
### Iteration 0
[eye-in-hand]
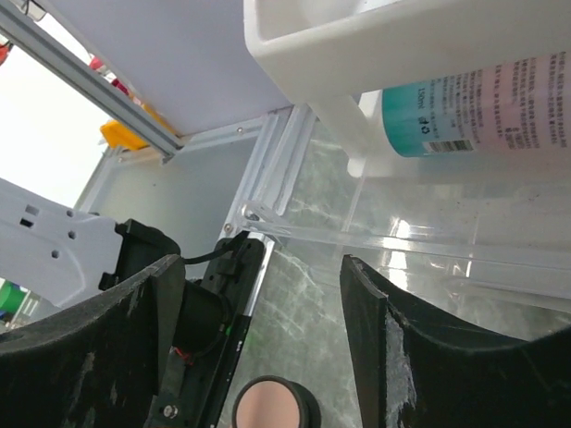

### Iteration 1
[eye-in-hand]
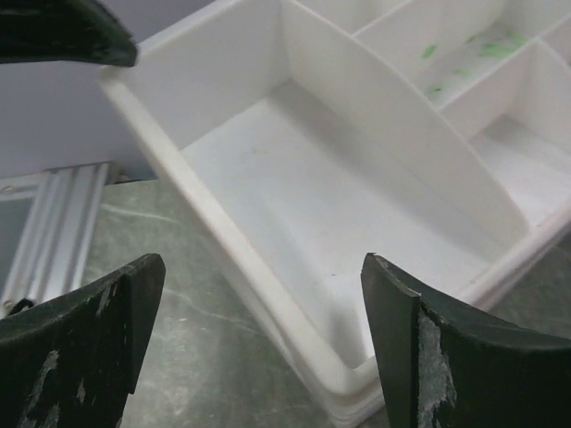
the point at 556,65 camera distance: 19.0 centimetres.
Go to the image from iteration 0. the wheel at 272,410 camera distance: 27.8 centimetres.
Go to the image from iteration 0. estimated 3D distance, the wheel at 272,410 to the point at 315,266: 14.3 centimetres.
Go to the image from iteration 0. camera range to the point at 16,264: 26.8 centimetres.
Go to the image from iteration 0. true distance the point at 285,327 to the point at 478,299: 16.7 centimetres.
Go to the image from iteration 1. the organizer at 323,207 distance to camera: 19.5 centimetres.
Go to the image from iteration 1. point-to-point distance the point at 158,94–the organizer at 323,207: 9.7 centimetres.
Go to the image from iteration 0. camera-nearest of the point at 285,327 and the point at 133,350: The point at 133,350.
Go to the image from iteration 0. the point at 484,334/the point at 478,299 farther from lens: The point at 478,299.
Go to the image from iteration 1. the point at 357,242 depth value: 18.4 centimetres.
